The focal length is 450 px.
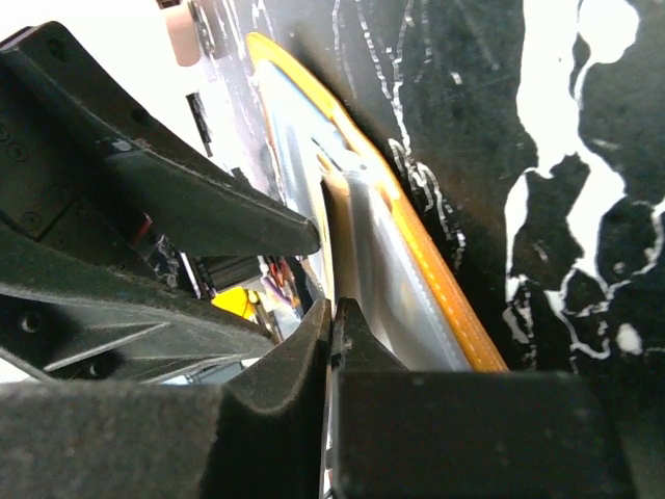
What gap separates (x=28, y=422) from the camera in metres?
0.032

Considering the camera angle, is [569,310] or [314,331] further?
[314,331]

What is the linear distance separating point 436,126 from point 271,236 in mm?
104

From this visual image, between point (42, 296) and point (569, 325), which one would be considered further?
point (42, 296)

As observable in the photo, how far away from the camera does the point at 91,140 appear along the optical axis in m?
0.172

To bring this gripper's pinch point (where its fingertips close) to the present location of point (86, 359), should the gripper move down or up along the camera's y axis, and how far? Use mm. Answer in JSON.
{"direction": "down", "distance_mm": 20}

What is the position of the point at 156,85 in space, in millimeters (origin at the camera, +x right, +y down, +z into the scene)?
(-231, -216, 606)

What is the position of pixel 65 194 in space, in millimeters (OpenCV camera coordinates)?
(-98, -20, 171)

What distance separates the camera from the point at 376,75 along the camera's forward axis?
10.7 cm

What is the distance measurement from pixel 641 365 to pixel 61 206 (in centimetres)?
18.1

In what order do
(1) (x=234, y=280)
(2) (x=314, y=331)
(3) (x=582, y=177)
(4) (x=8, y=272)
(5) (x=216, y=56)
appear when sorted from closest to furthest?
(3) (x=582, y=177) → (2) (x=314, y=331) → (4) (x=8, y=272) → (5) (x=216, y=56) → (1) (x=234, y=280)

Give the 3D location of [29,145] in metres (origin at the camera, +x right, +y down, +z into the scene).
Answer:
(-0.105, -0.036, 0.162)

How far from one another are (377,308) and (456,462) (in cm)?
11.4

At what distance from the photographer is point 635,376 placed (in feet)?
0.213

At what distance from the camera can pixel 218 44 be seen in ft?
0.956

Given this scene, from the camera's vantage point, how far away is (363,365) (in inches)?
3.41

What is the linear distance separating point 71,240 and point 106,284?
0.046 metres

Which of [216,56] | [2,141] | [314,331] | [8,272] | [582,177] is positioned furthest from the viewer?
[216,56]

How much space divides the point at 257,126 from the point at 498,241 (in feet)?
0.707

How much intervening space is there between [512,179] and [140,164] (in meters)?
0.141

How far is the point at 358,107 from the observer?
12.3 centimetres

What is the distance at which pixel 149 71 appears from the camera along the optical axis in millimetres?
584

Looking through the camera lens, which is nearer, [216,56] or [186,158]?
[186,158]

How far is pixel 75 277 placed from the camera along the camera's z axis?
0.136m

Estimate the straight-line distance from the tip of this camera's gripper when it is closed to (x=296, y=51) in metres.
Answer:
0.087

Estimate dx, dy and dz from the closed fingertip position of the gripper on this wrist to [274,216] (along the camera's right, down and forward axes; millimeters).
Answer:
(-23, -32, 25)

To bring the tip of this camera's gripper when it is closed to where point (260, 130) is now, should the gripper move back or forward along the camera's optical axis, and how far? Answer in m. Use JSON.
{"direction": "forward", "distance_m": 0.121}
